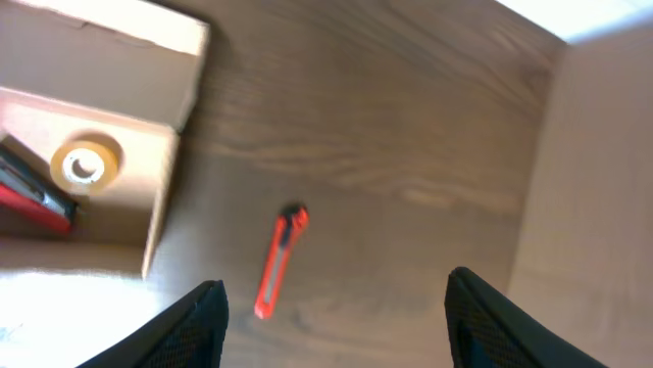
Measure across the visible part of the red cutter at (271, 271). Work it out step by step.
True span: about 15.3 cm
Opposite edges: (255, 314), (298, 204)
Span in pixels = sqrt((298 - 255)^2 + (314 - 204)^2) = 118 px
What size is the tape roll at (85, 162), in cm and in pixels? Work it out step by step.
True span: about 5.6 cm
Opposite edges: (84, 140), (84, 194)
Span in pixels = 194 - 140 = 54 px
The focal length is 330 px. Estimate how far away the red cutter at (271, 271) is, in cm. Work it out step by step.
Distance from the camera = focal length * true span / span in pixels = 330 * 15.3 / 118 = 42.8 cm
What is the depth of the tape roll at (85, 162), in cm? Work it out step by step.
Distance from the camera = focal length * true span / span in pixels = 330 * 5.6 / 54 = 34.2 cm
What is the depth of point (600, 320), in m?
0.464
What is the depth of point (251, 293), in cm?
43.0
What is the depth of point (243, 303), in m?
0.427
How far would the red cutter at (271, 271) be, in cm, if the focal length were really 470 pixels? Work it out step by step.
Distance from the camera = focal length * true span / span in pixels = 470 * 15.3 / 118 = 60.9 cm
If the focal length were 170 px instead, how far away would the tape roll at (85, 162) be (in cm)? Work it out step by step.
Distance from the camera = focal length * true span / span in pixels = 170 * 5.6 / 54 = 17.6 cm
